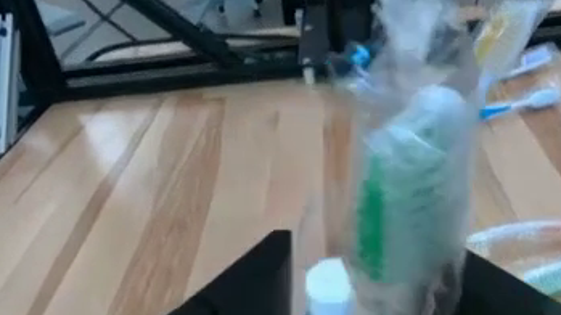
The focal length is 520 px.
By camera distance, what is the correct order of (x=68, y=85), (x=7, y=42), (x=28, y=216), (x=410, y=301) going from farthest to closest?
(x=68, y=85) > (x=7, y=42) > (x=28, y=216) > (x=410, y=301)

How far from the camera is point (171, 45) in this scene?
0.692 meters

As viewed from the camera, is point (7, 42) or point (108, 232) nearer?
point (108, 232)

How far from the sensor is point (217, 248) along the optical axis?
1.165 ft

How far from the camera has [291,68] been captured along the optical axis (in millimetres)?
570

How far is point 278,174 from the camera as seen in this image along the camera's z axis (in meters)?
0.421

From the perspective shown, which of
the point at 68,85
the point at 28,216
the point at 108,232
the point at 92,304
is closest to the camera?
the point at 92,304

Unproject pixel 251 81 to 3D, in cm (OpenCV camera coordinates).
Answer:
(-3.1, -8.5, 58.3)

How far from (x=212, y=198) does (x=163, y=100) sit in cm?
20.9

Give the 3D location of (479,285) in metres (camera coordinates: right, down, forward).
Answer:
(0.030, 0.019, 0.077)

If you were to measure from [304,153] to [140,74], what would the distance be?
0.262 meters

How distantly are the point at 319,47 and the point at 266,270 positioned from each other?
508 millimetres

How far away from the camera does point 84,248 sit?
0.377m

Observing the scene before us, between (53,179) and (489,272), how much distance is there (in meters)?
0.448

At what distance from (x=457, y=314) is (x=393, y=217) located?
0.018 metres

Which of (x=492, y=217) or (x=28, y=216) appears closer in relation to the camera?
(x=492, y=217)

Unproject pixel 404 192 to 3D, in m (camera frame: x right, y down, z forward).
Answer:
(0.019, 0.005, 0.078)

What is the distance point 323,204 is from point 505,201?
0.414ft

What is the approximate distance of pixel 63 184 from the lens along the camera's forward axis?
1.500 ft

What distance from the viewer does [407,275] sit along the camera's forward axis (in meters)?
0.085

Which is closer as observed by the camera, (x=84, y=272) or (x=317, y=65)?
(x=84, y=272)

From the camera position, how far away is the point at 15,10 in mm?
556

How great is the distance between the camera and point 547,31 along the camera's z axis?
0.549 meters
